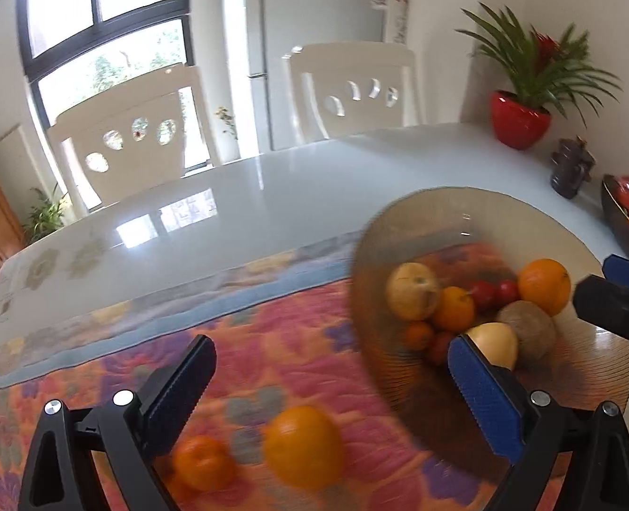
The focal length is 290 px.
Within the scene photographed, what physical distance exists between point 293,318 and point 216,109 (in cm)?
160.6

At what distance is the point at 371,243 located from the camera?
0.735 feet

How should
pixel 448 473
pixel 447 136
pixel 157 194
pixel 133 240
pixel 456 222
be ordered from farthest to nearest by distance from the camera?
pixel 447 136 → pixel 157 194 → pixel 133 240 → pixel 456 222 → pixel 448 473

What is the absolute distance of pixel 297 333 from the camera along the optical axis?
0.236 meters

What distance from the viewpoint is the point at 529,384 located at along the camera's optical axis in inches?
7.33

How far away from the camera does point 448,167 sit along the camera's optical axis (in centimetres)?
44.7

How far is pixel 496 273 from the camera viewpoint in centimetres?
26.9

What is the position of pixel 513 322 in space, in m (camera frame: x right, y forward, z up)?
(0.162, 0.194, -0.055)

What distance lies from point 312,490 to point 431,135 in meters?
0.609

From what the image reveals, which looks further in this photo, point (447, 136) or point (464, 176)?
point (447, 136)

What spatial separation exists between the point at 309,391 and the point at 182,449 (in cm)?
10.6

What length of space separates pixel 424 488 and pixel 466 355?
14.1 centimetres

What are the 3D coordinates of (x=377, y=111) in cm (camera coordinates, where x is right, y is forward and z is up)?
(14.8, 63.4, 34.8)

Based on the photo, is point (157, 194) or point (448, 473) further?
point (157, 194)

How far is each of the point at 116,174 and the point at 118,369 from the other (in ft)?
1.566

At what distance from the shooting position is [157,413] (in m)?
0.064

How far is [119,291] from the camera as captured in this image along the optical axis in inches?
11.22

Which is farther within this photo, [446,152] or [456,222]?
[446,152]

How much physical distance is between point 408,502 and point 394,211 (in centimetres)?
23.3

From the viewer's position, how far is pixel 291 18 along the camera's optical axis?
73.2cm

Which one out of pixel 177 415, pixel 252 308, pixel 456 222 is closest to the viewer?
pixel 177 415

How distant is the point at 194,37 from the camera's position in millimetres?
1151

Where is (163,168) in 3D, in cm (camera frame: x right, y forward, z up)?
(-32.8, 55.1, 18.6)
